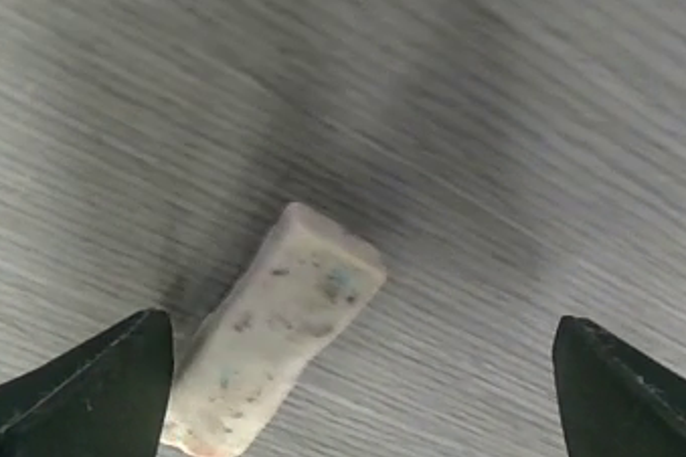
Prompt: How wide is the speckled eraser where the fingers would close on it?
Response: Around 0.021 metres

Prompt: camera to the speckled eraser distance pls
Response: Around 0.149 metres

